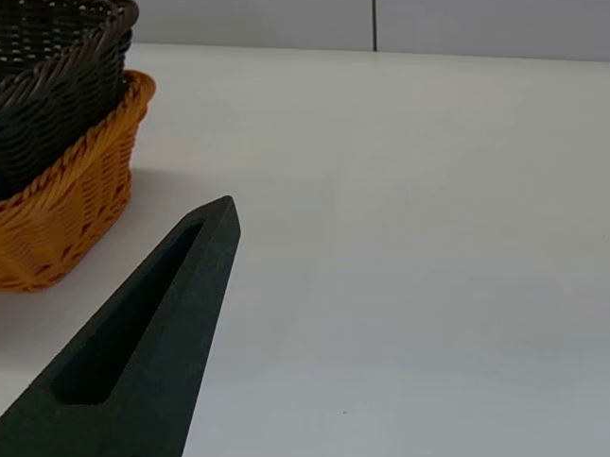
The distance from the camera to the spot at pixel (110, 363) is 9.4 cm.
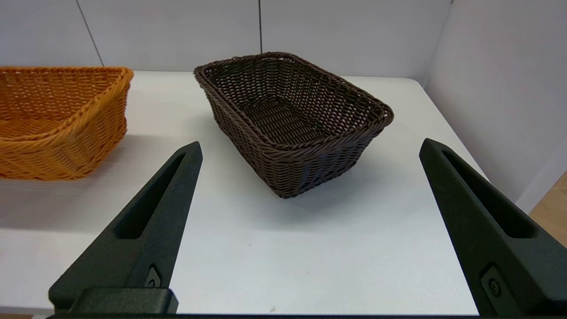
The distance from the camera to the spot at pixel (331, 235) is 32.2 cm.
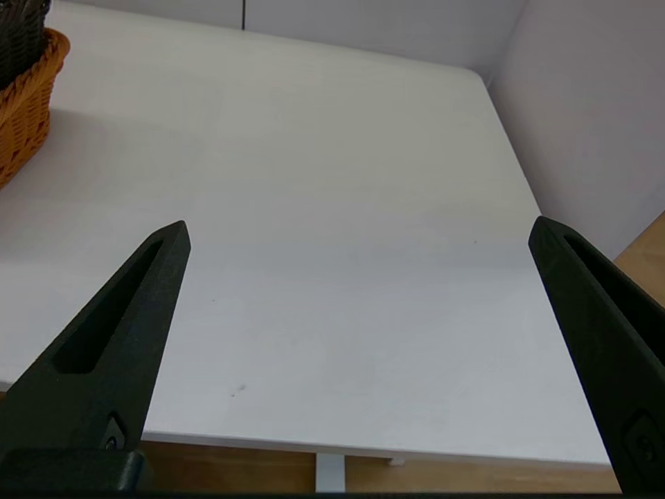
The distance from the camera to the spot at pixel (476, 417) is 31.3 cm.
